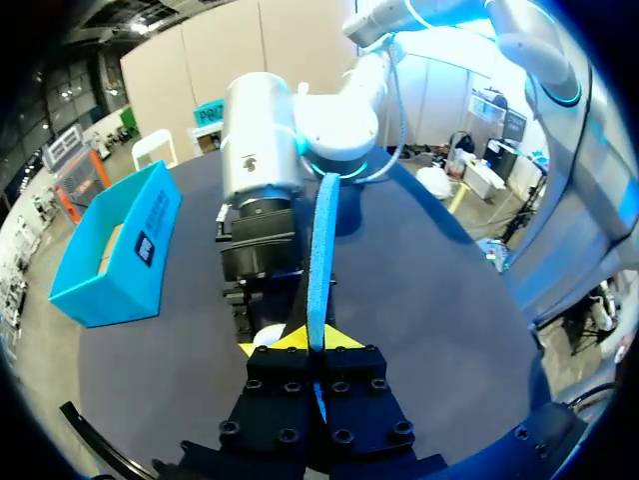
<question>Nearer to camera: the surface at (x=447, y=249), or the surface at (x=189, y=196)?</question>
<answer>The surface at (x=447, y=249).</answer>
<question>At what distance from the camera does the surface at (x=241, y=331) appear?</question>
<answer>9.0 inches.</answer>
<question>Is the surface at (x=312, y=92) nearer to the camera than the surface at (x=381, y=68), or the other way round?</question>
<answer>The surface at (x=381, y=68).</answer>
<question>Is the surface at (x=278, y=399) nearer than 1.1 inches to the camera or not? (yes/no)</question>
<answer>No.</answer>
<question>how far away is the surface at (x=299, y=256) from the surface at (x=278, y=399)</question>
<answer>5.9 inches.</answer>
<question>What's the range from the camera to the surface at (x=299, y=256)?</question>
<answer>8.1 inches.</answer>
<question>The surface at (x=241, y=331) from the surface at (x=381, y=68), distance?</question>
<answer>20.6 inches.</answer>
